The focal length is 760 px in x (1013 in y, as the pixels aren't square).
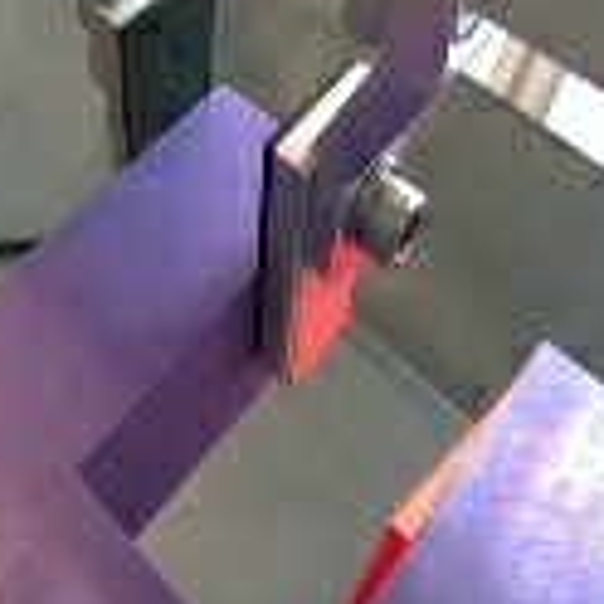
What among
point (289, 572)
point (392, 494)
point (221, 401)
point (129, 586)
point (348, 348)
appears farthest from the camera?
point (348, 348)

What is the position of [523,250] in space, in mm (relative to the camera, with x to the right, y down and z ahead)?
(145, -24, 541)

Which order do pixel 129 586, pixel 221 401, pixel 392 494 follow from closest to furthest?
1. pixel 129 586
2. pixel 221 401
3. pixel 392 494

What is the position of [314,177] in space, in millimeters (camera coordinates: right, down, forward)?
(2, -20, 169)

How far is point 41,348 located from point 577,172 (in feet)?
1.445

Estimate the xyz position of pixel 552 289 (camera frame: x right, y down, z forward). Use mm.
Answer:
(163, -4, 534)

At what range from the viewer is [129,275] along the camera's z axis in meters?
0.184

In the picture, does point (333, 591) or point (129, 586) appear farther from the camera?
point (333, 591)

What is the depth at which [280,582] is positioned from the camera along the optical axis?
0.297 m

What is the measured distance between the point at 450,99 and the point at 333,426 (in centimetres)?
22.2

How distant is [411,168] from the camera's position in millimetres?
569

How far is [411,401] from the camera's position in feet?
1.682

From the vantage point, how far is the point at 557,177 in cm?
53.9

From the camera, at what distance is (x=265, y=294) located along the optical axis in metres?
0.189

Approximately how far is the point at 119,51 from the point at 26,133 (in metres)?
0.237

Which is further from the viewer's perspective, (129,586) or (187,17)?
(187,17)

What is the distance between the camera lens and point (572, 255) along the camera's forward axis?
53.3 centimetres

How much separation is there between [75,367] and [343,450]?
0.844 ft

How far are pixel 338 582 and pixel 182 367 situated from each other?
6.58 inches

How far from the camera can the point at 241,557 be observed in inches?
11.64

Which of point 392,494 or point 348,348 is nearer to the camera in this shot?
point 392,494

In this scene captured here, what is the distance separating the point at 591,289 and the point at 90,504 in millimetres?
440

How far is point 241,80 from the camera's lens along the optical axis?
24.25 inches
